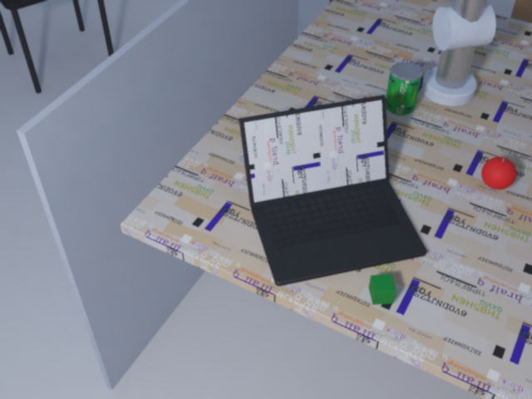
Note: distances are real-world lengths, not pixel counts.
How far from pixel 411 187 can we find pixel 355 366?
34.34 inches

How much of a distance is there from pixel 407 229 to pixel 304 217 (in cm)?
21.0

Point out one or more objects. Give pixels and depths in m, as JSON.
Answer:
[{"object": "laptop", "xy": [325, 190], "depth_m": 1.420}, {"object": "cube", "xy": [382, 289], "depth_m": 1.213}]

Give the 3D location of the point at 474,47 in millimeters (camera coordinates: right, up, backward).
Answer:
(490, 357, -1570)

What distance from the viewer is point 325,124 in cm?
137.2

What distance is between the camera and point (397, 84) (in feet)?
5.115

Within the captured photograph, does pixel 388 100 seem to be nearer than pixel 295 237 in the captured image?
No

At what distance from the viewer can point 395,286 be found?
3.997ft

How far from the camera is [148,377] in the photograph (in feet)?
6.873

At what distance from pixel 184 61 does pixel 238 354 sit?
95.6cm

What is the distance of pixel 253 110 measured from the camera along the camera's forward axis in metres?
1.635

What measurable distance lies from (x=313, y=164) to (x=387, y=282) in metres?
0.308

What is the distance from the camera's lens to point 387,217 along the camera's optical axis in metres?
1.372

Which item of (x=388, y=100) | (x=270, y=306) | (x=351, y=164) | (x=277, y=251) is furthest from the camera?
(x=270, y=306)

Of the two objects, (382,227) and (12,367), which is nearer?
(382,227)

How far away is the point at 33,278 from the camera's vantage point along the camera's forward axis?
236.4 cm

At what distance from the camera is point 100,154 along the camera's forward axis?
1.568 metres

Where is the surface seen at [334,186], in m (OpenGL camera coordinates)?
(0.146, 0.027, -1.421)
